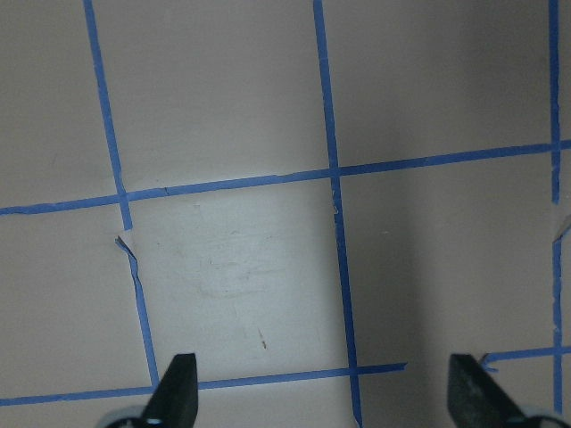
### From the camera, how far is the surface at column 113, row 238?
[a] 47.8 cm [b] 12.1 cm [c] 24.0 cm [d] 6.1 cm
a

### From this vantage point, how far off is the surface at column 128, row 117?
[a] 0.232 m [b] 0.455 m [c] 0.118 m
b

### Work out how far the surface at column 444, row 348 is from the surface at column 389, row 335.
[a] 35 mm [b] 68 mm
b

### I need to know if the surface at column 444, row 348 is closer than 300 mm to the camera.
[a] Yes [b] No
b

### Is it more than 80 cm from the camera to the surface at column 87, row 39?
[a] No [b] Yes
a

